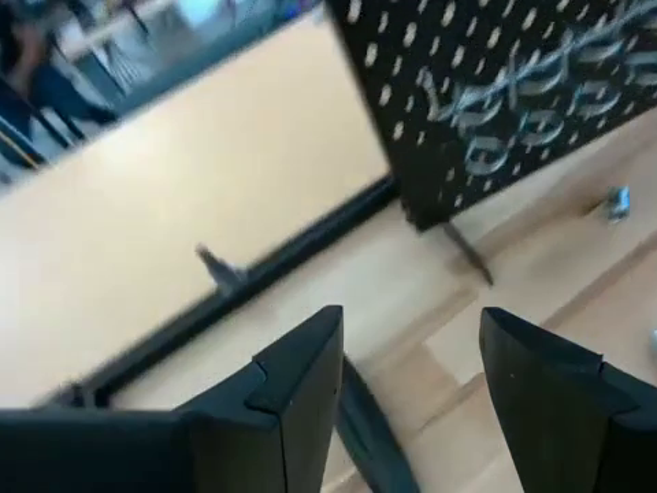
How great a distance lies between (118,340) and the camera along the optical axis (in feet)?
1.45

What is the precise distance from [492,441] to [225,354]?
219mm

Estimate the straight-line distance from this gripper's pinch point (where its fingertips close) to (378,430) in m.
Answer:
0.17

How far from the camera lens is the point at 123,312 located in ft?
1.54

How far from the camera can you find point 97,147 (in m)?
0.92

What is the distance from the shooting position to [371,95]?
26.3 cm

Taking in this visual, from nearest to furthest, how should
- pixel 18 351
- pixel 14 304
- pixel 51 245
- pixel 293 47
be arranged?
1. pixel 18 351
2. pixel 14 304
3. pixel 51 245
4. pixel 293 47

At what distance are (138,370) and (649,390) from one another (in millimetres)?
396

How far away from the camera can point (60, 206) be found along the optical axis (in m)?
0.77

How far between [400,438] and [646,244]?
0.21m

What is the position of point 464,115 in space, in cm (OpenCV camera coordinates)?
(9.0, -8.6, 28.6)

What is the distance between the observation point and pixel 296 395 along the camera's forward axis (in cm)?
6.6

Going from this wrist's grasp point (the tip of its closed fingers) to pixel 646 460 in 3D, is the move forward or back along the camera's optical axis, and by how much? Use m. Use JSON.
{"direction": "back", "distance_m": 0.061}

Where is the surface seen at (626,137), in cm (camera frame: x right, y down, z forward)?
(25.2, -9.2, 35.0)

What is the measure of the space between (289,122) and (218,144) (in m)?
0.12

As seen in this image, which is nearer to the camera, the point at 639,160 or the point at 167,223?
the point at 639,160

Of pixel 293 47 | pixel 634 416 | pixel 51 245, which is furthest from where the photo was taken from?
pixel 293 47

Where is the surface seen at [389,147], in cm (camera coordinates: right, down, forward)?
(4.0, -6.5, 28.8)

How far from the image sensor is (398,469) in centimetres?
23.6

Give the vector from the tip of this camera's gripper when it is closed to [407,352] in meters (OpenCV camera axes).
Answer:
(0.033, 0.052, 0.190)

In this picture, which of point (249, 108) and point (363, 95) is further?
point (249, 108)

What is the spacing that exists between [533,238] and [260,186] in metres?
0.33

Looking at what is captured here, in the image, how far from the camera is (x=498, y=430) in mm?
239

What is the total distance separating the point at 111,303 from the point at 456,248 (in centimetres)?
36.8

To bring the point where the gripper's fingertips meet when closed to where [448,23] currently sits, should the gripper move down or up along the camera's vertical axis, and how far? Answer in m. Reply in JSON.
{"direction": "up", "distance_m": 0.147}

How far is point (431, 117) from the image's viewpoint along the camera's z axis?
0.28 meters
